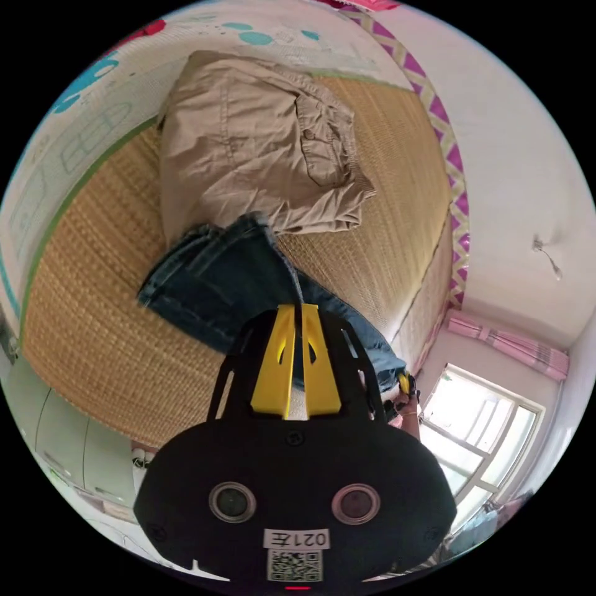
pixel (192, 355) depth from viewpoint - 0.31 metres.
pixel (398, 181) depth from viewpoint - 0.57 metres.
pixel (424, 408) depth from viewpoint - 2.03 metres.
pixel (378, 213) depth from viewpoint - 0.53 metres.
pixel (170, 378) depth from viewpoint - 0.29 metres.
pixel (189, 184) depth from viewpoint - 0.17 metres.
